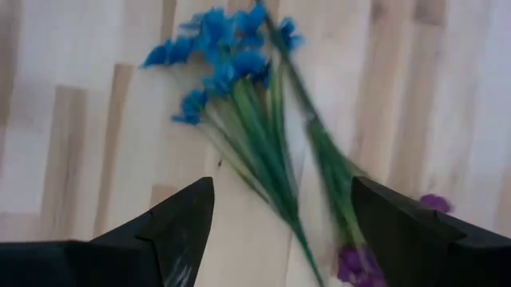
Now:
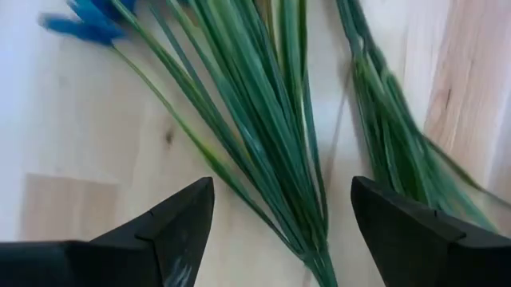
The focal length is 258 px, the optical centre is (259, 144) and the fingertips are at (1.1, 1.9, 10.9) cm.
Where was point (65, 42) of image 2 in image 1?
[178, 126]
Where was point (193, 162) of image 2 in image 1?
[231, 176]
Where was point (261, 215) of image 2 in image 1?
[267, 201]
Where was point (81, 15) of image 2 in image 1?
[184, 112]
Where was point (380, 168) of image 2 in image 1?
[326, 178]
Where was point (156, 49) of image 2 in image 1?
[215, 125]
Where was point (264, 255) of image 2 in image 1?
[267, 223]
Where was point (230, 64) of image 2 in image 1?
[249, 131]
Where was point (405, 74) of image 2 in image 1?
[337, 130]
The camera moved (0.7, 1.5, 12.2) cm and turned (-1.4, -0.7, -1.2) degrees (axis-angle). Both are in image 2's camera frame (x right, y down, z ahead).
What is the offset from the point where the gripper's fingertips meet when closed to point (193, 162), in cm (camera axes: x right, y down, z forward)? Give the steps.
Same point in image 1: (231, 176)
Lens distortion: small
Without the rotation = (231, 176) rotated by (1.4, 0.7, 1.2) degrees = (234, 169)
Parallax in x = 234 - 193 = 41 px
Pixels from centre = 234 - 259 = -25 px
Depth = (focal length * move right - pixels from centre * move ahead) / parallax = (258 * 0.7 - (-25) * 12.2) / 41 = (180.6 - (-305)) / 41 = 485.6 / 41 = 11.8 cm
Right of the camera = (x - centre x) * depth / focal length = (193 - 259) * 11.8 / 258 = -3.0 cm
Down from the camera = (y - centre y) * depth / focal length = (162 - 144) * 11.8 / 258 = 0.8 cm
From the fingertips = (right, down, depth) - fingertips = (-3.0, 0.8, 11.8) - (1.1, 1.9, 10.9) = (-4.1, -1.1, 0.9) cm
Would the fingertips close on that exact spot? maybe
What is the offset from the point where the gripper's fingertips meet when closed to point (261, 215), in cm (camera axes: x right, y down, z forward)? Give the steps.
Same point in image 1: (267, 201)
Lens distortion: small
Without the rotation = (267, 201) rotated by (1.4, 0.7, 1.2) degrees = (269, 195)
Parallax in y = 195 - 215 = -20 px
Pixels from centre = 195 - 144 = 51 px
Depth = (focal length * move down - pixels from centre * move ahead) / parallax = (258 * 1.5 - 51 * 12.2) / (-20) = (387 - 622.2) / (-20) = -235.2 / (-20) = 11.8 cm
Right of the camera = (x - centre x) * depth / focal length = (261 - 259) * 11.8 / 258 = 0.1 cm
Down from the camera = (y - centre y) * depth / focal length = (215 - 144) * 11.8 / 258 = 3.2 cm
From the fingertips = (right, down, depth) - fingertips = (0.1, 3.2, 11.8) - (1.1, 1.9, 10.9) = (-1.0, 1.3, 0.9) cm
Would the fingertips close on that exact spot? maybe
